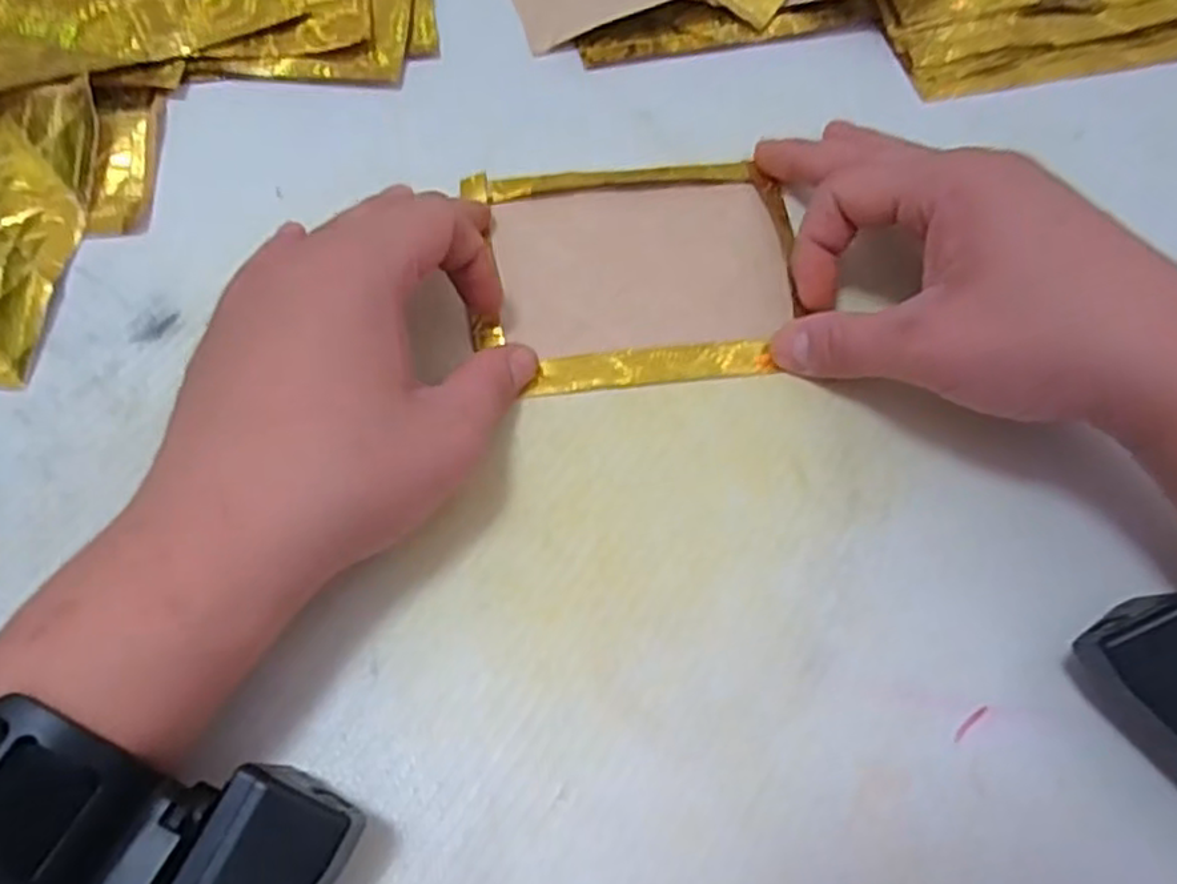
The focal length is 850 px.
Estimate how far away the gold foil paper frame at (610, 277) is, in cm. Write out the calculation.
Edges: (470, 323), (785, 321)
Real span ~ 11.9 cm
Apparent span = sqrt((785 - 470)**2 + (323 - 321)**2) = 315 px
Depth = focal length * real span / apparent span = 850 * 11.9 / 315 = 32.1 cm
